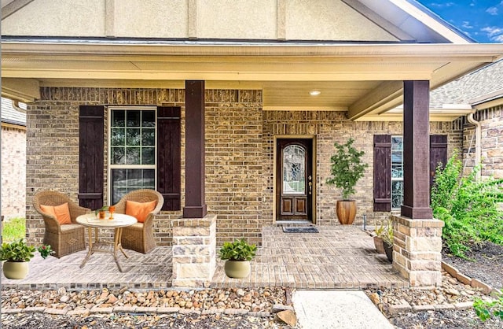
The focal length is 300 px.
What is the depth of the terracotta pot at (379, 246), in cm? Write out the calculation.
Endpoints: (377, 236), (380, 253)
Real size: about 27.3 cm
Apparent size = sqrt((380 - 377)^2 + (253 - 236)^2) = 17 px
Distance from the camera = focal length * real size / apparent size = 300 * 27.3 / 17 = 481.8 cm
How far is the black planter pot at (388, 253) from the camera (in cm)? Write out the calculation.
Endpoints: (387, 242), (390, 262)
Real size: about 29.2 cm
Apparent size = sqrt((390 - 387)^2 + (262 - 242)^2) = 20 px
Distance from the camera = focal length * real size / apparent size = 300 * 29.2 / 20 = 438.0 cm
